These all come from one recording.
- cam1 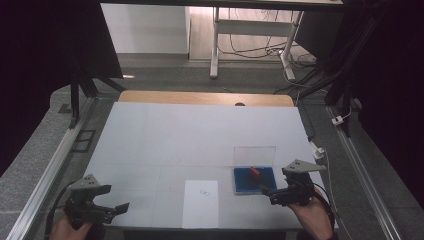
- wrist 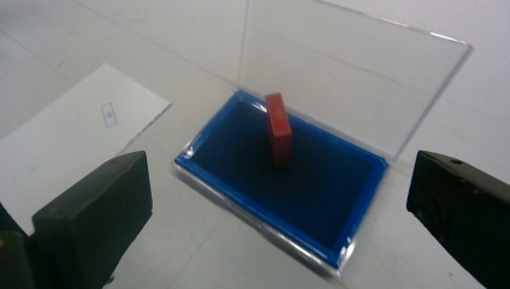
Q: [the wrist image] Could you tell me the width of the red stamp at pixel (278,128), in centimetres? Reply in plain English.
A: The width across the red stamp at pixel (278,128) works out to 1.2cm.
